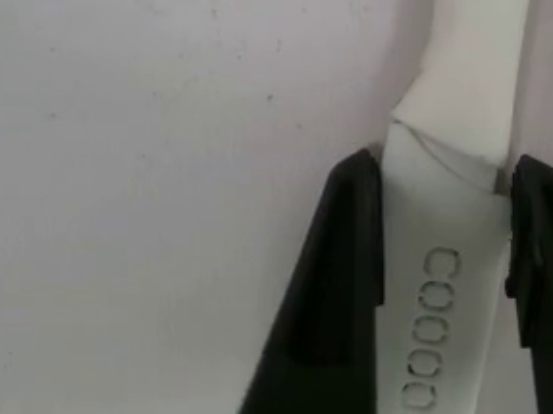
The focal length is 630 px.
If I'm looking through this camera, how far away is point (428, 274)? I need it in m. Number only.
0.120
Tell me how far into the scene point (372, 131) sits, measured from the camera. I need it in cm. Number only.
13.0
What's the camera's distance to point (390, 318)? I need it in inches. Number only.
4.9
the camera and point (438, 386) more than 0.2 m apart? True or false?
false
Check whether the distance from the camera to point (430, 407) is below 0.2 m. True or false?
true
